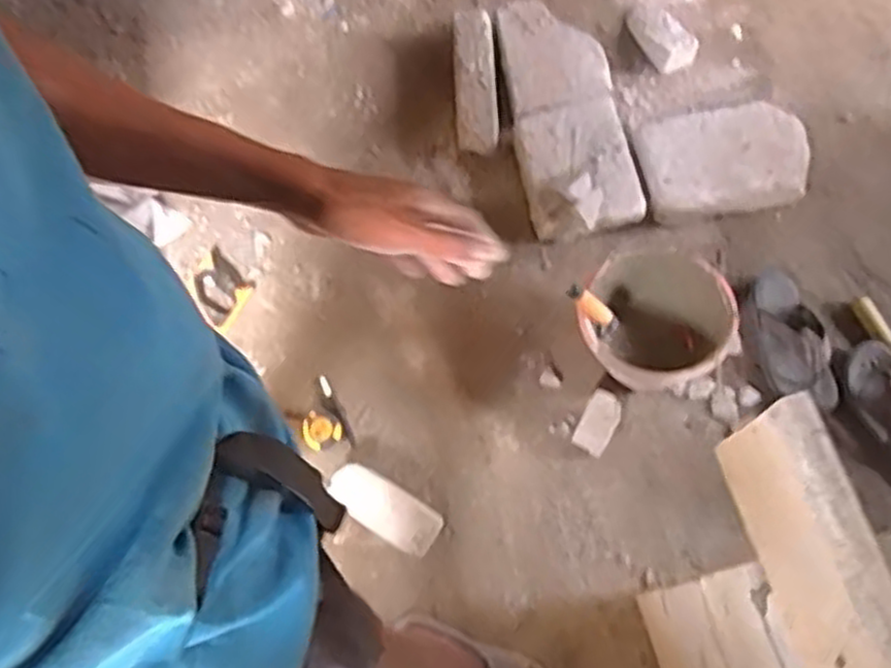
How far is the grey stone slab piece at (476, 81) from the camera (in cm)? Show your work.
Opposite edges: (473, 8), (480, 155)
Actual size ≈ 29.9 cm
Size in pixels = √((480 − 473)² + (155 − 8)²) = 147 px
Focal length ≈ 790 px
Distance from the camera = focal length × actual size ÷ size in pixels = 790 × 29.9 ÷ 147 = 160.7 cm
